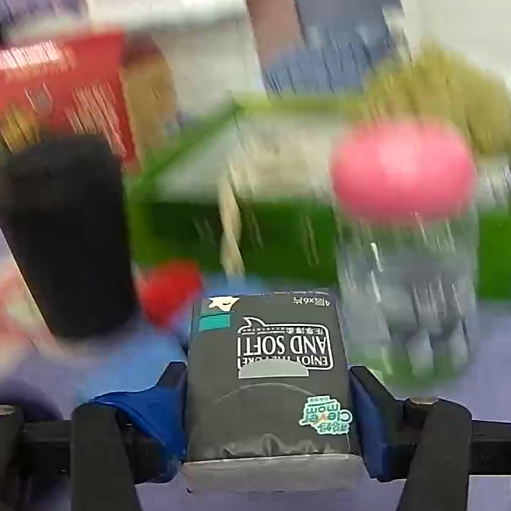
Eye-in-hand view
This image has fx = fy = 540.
> With x increasing rightward, is the step dx from the pink mushroom lid to the image centre positive?
no
> If the pink mushroom lid swapped spots with whatever lies at the centre of the frame, would the pink mushroom lid head left or right?
left
